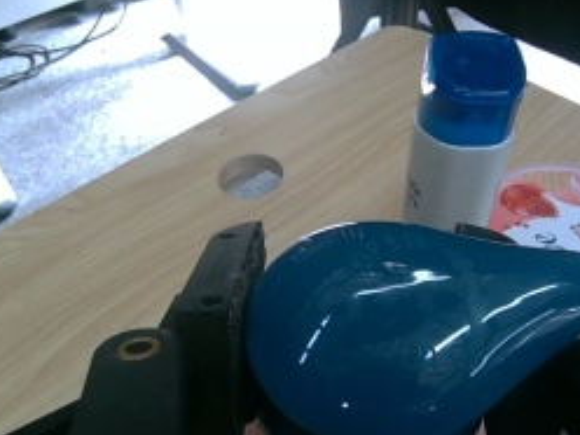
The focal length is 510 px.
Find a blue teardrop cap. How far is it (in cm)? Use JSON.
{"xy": [408, 316], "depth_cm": 7.3}
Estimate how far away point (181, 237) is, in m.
0.35
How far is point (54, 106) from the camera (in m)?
1.52
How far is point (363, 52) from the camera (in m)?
0.49
